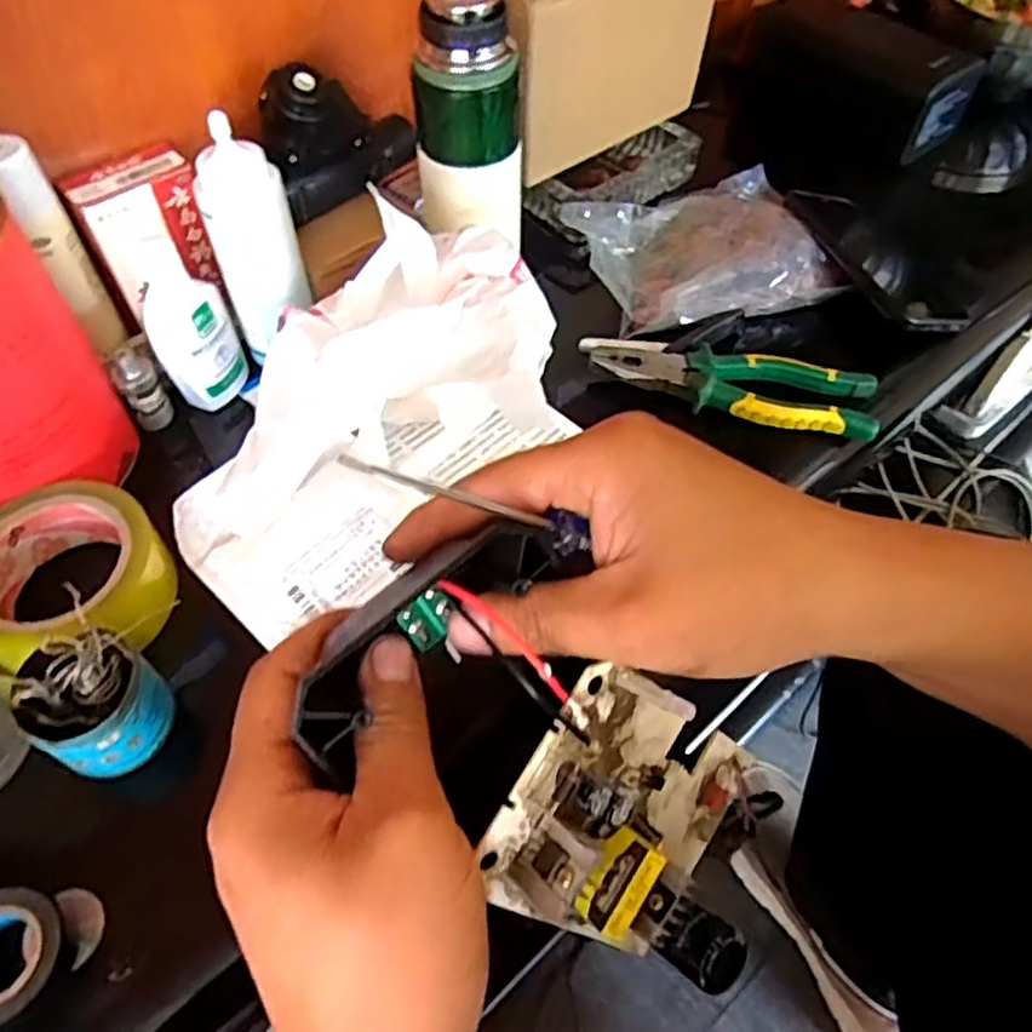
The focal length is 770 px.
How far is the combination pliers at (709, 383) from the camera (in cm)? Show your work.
Opposite edges: (589, 358), (869, 415)
True size across the line of sight ≈ 19.9 cm
Size in the image = sqrt((869 - 589)^2 + (415 - 358)^2) = 286 px
Depth = focal length * true size / size in the image = 770 * 19.9 / 286 = 53.6 cm
